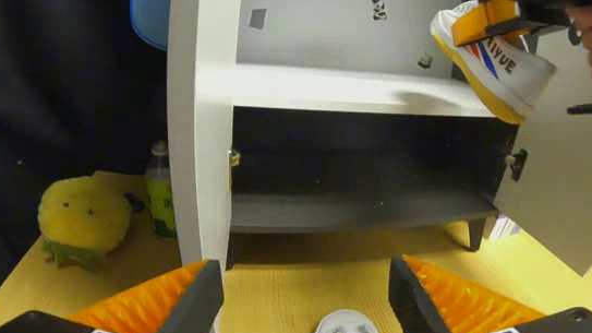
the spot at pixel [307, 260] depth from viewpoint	23.8 inches
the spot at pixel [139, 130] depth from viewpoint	29.6 inches
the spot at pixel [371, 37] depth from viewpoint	25.7 inches
